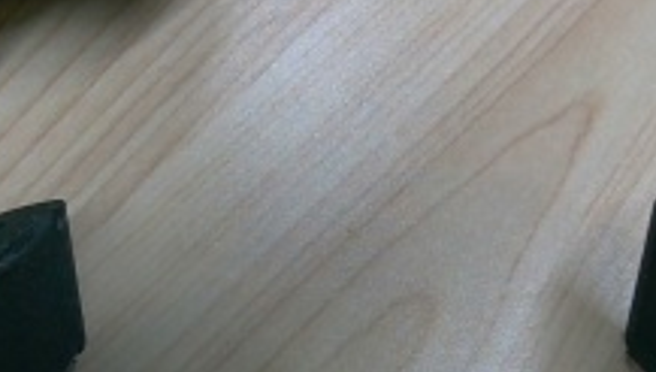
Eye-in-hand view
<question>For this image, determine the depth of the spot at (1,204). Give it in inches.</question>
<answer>4.3 inches</answer>
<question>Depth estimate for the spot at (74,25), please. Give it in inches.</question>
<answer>5.1 inches</answer>
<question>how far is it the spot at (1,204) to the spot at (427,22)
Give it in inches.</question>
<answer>3.4 inches</answer>
